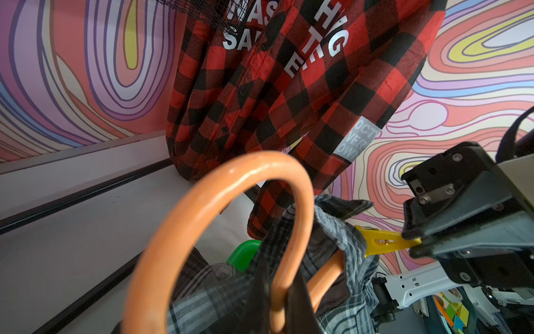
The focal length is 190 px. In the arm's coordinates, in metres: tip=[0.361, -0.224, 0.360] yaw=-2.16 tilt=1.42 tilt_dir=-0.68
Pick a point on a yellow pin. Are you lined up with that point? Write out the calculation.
Yellow pin: pixel (378, 242)
Where the gripper would land if it went straight down: (268, 270)
Error right in the image ≈ 0.097 m
Error up in the image ≈ 0.040 m
Image right, in the arm's axes = (cos(yaw), sin(yaw)) = (cos(-2.16), sin(-2.16)) = (-0.556, -0.831)
Image up, in the arm's axes = (-sin(yaw), cos(yaw)) = (0.831, -0.556)
Move = error right × image right + error up × image up = 0.097 × (-0.556, -0.831) + 0.040 × (0.831, -0.556) = (-0.021, -0.103) m
Goal = tip + move = (0.361, -0.224) + (-0.021, -0.103) = (0.340, -0.327) m
Length of the move = √((-0.021)² + (-0.103)²) = 0.105 m
Lined up (within 0.02 m)? 0.105 ≥ 0.02, so no
